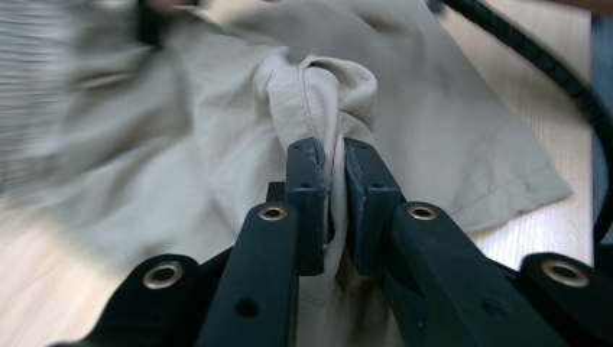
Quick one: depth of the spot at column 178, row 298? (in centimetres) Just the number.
5.4
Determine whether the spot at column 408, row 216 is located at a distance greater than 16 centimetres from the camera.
No.
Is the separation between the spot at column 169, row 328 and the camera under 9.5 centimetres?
Yes.
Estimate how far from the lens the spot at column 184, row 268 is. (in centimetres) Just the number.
6.2
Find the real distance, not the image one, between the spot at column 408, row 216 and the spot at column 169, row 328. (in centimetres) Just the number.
5.4
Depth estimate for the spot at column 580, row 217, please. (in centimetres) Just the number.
17.2
